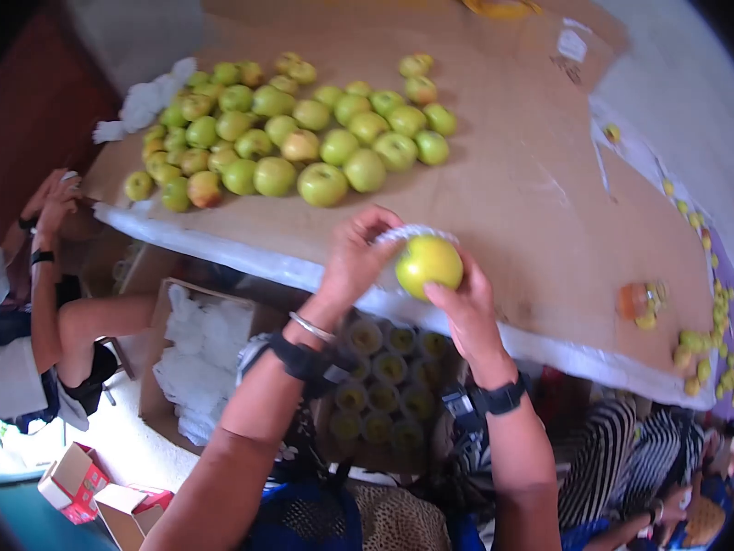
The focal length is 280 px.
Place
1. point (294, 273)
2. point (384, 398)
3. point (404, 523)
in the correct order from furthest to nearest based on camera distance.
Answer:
point (384, 398)
point (294, 273)
point (404, 523)

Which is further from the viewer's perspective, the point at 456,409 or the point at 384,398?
the point at 384,398

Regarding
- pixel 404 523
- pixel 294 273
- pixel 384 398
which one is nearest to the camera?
pixel 404 523

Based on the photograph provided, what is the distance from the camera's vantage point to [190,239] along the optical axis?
0.417 meters

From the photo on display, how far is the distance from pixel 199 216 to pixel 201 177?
6.9 centimetres

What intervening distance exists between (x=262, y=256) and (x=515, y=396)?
1.267 ft

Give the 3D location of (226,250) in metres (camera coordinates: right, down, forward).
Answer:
(-0.226, -0.041, 0.412)

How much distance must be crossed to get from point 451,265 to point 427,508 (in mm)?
292

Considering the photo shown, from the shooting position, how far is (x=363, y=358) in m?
0.638

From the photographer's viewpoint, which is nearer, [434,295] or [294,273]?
[434,295]

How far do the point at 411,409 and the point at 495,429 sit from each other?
388 millimetres

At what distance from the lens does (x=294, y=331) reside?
0.272 meters

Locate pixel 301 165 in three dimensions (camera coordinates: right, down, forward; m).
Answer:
(-0.103, -0.174, 0.414)

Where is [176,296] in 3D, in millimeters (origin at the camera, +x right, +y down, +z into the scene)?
(-455, 47, 560)

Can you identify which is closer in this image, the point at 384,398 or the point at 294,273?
the point at 294,273

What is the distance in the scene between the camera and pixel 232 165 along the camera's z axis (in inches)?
15.62

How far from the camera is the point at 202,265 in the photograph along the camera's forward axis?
786 mm

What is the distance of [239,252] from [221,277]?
37.2 cm

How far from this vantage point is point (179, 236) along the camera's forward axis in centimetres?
41.7

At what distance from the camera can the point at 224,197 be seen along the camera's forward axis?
0.415m

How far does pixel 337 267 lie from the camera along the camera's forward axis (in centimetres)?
27.1

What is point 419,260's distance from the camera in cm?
26.5

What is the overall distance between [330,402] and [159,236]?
0.528m
